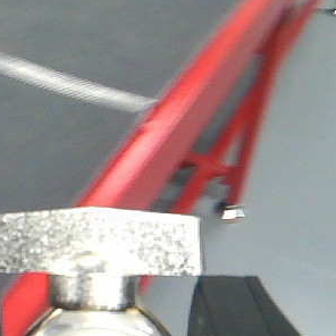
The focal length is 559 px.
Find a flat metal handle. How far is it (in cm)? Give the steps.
Location: (93, 242)
Opposite edges: (93, 208), (93, 308)
Apparent span = 308 - 208 = 100 px
True span ~ 2.0 cm
Distance from the camera = focal length * true span / apparent span = 559 * 2.0 / 100 = 11.2 cm
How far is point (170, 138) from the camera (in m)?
0.63
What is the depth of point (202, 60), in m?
0.73
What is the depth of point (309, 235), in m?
2.08
